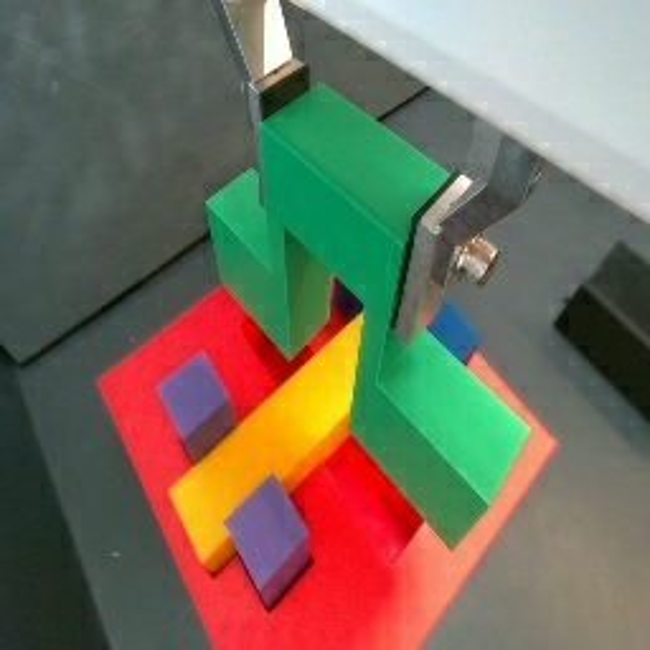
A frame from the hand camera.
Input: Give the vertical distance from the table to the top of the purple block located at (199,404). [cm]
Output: About 10.9 centimetres.
